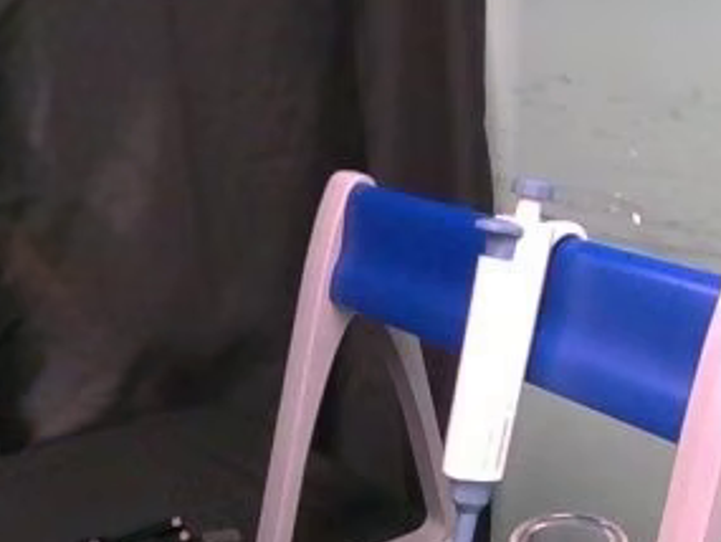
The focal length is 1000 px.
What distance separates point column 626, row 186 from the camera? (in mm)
around 886 millimetres
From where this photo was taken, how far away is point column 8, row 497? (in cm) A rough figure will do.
around 79 centimetres
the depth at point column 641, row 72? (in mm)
around 851 millimetres
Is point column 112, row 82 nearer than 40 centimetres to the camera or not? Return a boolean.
false
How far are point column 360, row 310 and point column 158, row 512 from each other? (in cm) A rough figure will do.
around 29 centimetres
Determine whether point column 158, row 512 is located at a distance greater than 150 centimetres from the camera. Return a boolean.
false
